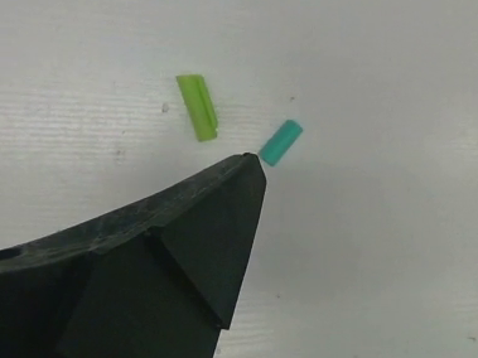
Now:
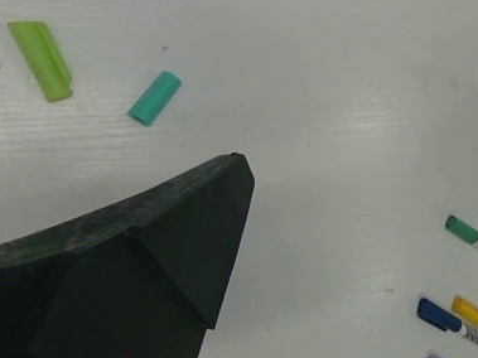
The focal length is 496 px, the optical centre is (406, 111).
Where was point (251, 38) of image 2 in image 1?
[366, 91]
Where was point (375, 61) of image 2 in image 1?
out of view
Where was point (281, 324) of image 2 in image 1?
[368, 356]
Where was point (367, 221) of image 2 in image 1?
[456, 269]
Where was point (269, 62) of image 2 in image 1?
[379, 114]
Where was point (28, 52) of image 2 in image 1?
[188, 100]
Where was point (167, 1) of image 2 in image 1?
[298, 58]
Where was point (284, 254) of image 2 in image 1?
[376, 291]
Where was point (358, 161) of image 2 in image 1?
[453, 211]
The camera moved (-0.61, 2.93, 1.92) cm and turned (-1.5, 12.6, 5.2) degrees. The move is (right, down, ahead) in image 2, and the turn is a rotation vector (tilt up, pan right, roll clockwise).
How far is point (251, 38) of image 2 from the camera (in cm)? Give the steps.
In image 1: (366, 91)
Lens distortion: small
Without the rotation = (366, 91) rotated by (1.5, -12.6, -5.2) degrees = (250, 86)
Disparity in y = 86 - 38 = 48 px
Pixels from centre = 86 - 111 = -25 px
Depth = (focal length × move down - pixels from centre × move ahead) / disparity = (496 × 2.93 - (-25) × 1.92) / 48 = (1453.28 - (-48)) / 48 = 1501.28 / 48 = 31.3 cm
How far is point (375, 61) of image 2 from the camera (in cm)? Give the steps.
In image 1: out of view, so can't triangulate
Depth ≈ 36.4 cm
